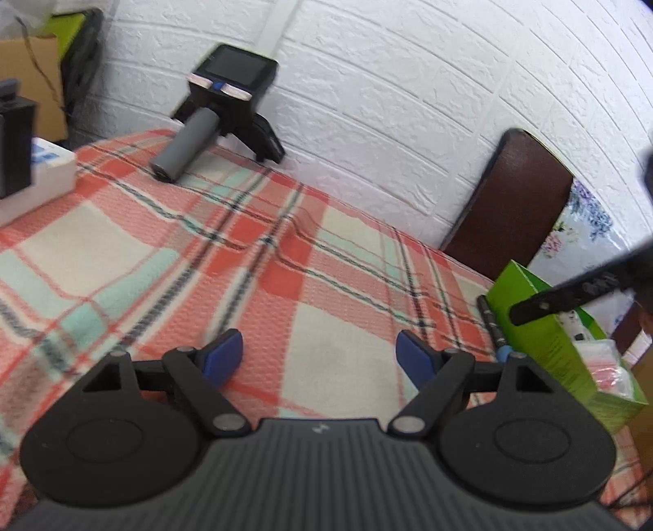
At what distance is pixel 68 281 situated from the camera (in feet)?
0.418

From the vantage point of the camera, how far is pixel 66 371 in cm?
9.0

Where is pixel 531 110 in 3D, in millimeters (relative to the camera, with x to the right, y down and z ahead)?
(347, -249, 355)

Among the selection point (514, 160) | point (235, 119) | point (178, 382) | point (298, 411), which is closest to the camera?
point (178, 382)

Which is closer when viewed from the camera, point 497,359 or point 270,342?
point 270,342

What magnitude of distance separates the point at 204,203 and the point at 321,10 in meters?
0.332

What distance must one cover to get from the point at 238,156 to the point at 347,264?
0.754 ft

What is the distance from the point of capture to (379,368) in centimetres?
18.5

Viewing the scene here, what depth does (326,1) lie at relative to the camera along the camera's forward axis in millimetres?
315

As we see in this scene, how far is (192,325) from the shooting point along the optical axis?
15.0 cm

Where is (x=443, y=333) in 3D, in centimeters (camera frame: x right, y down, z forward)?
(11.5, 6.3, 25.7)

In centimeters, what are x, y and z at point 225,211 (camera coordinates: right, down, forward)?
(-8.2, -4.7, 25.9)

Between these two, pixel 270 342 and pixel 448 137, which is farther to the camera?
pixel 448 137

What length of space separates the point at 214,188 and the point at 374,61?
0.945ft

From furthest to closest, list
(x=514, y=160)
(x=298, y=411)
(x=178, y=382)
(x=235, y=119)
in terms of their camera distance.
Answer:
(x=514, y=160) → (x=235, y=119) → (x=298, y=411) → (x=178, y=382)

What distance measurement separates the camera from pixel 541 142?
36.6 centimetres

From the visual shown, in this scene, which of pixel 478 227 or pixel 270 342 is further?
pixel 478 227

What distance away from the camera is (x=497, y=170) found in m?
0.402

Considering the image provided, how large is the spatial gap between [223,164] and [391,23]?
1.023 feet

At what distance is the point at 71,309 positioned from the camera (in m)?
0.115

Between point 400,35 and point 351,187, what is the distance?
251mm

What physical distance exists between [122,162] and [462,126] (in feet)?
1.479

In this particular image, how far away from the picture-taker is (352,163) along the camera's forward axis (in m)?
0.436
